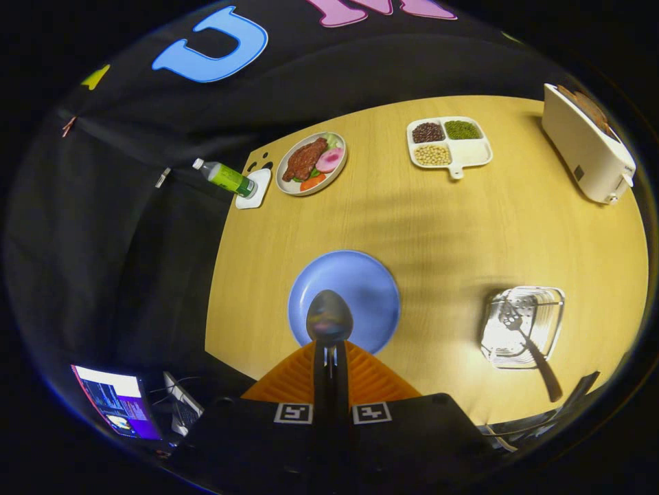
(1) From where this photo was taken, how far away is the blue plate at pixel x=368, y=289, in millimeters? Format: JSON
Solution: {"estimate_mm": 348}
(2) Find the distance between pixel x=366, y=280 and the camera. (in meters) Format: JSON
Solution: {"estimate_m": 0.354}
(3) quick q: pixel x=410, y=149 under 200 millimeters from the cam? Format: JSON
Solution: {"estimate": false}
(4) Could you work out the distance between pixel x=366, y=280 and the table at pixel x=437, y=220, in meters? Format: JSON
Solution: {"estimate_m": 0.161}
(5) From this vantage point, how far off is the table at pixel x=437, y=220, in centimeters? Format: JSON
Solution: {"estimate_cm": 33.0}
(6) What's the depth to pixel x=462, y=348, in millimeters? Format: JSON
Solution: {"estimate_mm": 242}
